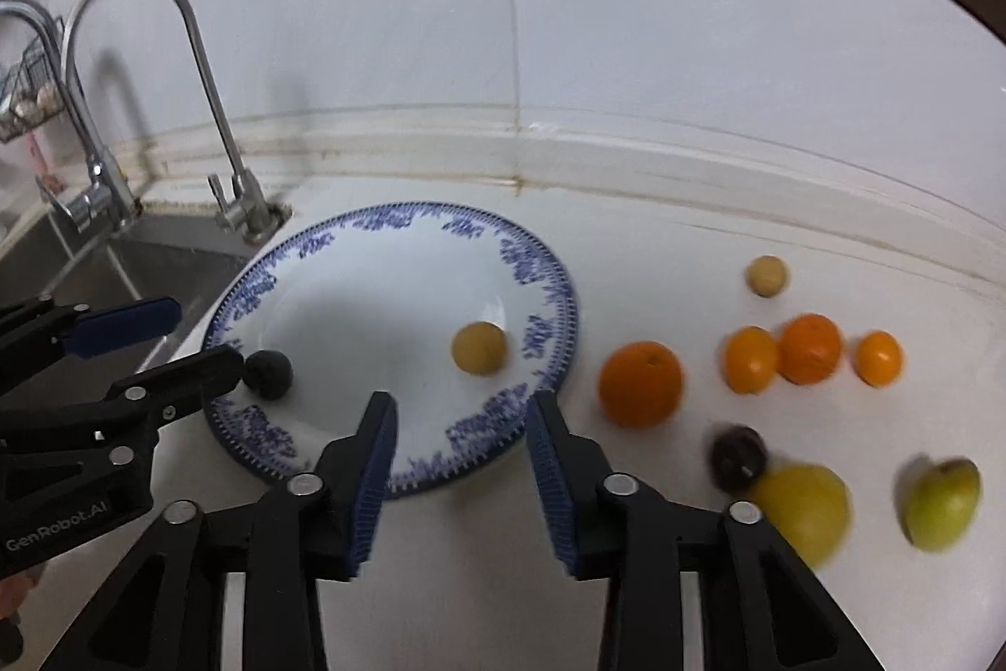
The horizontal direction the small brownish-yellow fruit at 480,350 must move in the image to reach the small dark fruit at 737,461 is right.
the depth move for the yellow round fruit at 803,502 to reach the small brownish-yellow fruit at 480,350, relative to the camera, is farther
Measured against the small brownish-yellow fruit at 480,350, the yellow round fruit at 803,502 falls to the right in the image.
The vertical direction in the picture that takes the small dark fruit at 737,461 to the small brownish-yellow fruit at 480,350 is up.
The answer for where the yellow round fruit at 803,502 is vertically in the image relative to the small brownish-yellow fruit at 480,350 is down.
